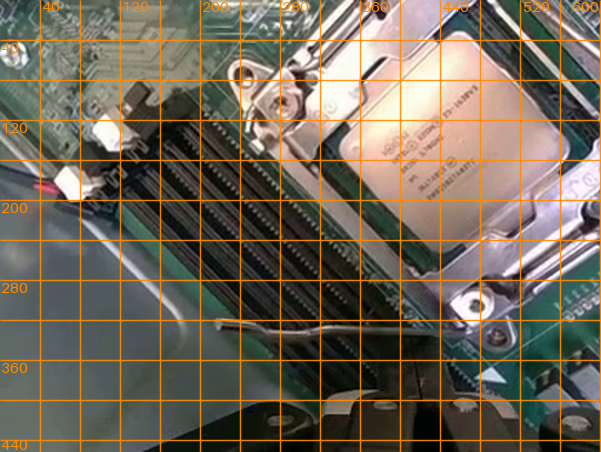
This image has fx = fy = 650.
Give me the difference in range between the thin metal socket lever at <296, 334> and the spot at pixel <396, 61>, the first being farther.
1.7 inches
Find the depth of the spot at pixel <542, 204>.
5.8 inches
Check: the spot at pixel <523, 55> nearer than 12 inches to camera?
yes
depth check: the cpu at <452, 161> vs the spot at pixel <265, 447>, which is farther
the cpu at <452, 161>
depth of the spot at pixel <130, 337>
7.1 inches
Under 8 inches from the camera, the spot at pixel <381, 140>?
yes
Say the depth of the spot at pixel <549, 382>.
6.6 inches
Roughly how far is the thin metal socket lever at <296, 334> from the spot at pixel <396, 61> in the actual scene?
3.3 inches
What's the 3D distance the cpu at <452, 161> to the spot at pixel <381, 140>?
0.7 inches
